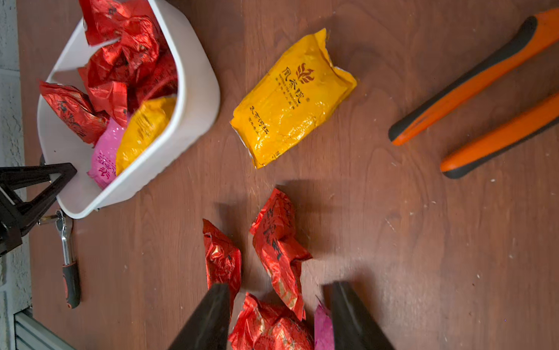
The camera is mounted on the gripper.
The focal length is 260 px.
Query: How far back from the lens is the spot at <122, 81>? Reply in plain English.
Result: Along the camera's viewing axis, the spot at <122, 81> is 253 millimetres out.
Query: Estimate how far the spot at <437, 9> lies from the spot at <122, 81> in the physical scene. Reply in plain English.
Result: The Euclidean distance from the spot at <122, 81> to the spot at <437, 9> measures 282 millimetres.
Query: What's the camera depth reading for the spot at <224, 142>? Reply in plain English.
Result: The z-distance from the camera to the spot at <224, 142> is 271 millimetres.
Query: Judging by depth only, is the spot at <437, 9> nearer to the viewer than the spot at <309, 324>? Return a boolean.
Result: true
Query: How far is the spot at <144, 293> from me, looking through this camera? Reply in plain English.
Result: The distance between the lens and the spot at <144, 293> is 363 millimetres.
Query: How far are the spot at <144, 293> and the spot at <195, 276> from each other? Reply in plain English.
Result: The actual distance between the spot at <144, 293> and the spot at <195, 276> is close to 105 millimetres.
